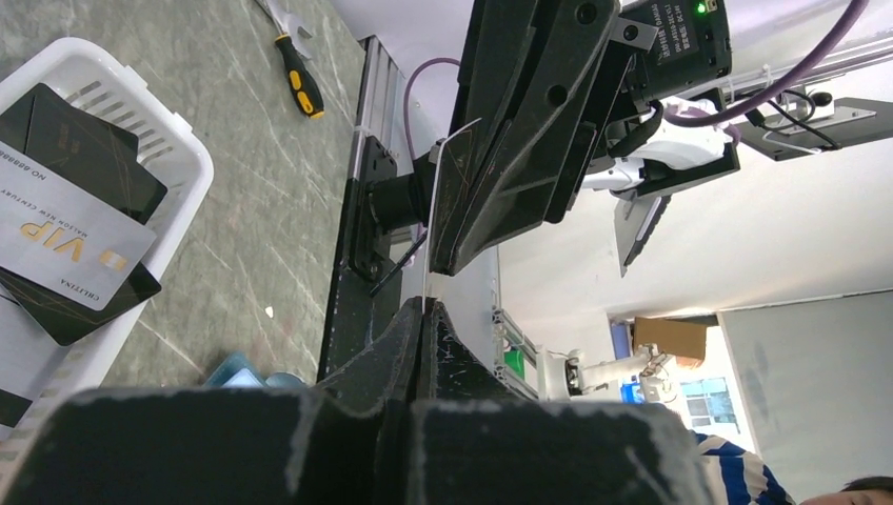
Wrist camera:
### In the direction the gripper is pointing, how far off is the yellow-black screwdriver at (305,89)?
35.0 cm

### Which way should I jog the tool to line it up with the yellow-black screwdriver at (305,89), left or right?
left

